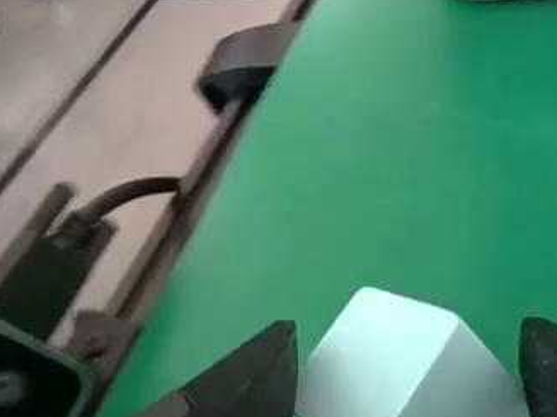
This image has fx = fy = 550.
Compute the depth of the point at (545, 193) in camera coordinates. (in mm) I'd estimate 126 millimetres.
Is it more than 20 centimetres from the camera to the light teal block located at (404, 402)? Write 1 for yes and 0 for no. 0
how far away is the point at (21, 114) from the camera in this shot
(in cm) Depth: 174.2 centimetres.
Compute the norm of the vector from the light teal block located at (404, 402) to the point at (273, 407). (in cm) Around 2.1 centimetres, point to point.
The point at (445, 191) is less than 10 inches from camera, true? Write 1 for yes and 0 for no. 1
